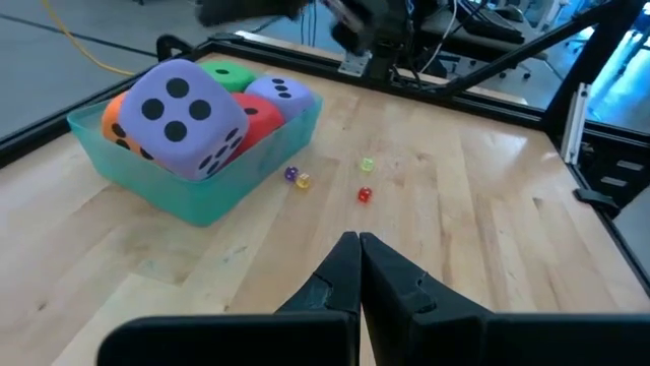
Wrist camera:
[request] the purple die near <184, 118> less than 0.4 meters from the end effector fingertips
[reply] Yep.
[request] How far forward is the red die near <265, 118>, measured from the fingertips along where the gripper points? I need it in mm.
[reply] 277 millimeters in the pointing direction.
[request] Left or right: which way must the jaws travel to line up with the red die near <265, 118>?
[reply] The answer is left.
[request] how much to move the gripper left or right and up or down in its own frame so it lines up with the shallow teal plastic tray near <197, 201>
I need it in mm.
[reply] Go 134 millimeters left and 64 millimeters down.
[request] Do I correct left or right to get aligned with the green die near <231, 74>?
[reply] That's left.
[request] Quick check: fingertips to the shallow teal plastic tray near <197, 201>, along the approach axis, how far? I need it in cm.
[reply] That'd be 19.0 centimeters.
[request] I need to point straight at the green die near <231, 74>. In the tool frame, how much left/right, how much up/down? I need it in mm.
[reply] It's 143 millimeters left and 46 millimeters up.
